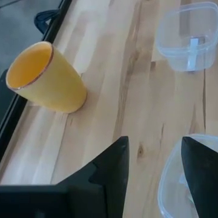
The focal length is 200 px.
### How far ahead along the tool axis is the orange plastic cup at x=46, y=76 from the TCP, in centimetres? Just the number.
17

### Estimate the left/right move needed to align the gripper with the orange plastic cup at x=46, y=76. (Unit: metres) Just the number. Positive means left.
+0.13

